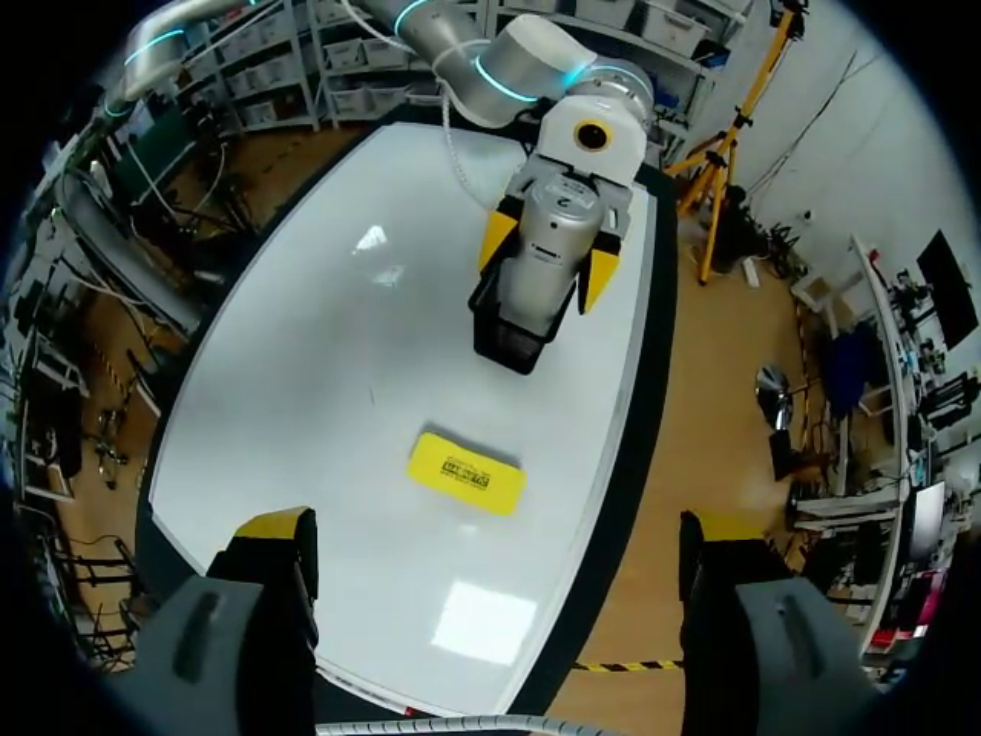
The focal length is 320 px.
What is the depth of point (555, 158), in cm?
21.6
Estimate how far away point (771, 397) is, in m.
1.263
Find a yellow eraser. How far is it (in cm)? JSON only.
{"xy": [445, 466], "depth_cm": 29.6}
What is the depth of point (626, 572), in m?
0.986
